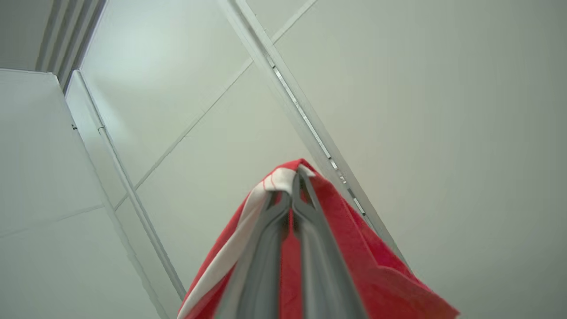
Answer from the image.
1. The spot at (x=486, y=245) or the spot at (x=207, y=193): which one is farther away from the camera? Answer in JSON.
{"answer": "spot at (x=207, y=193)"}
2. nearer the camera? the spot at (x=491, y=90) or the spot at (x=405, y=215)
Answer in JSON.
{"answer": "spot at (x=491, y=90)"}
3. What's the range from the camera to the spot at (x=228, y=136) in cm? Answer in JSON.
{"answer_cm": 66.7}
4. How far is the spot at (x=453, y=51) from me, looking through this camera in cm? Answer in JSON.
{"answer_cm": 44.7}
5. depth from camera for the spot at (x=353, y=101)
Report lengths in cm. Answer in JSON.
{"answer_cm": 54.4}
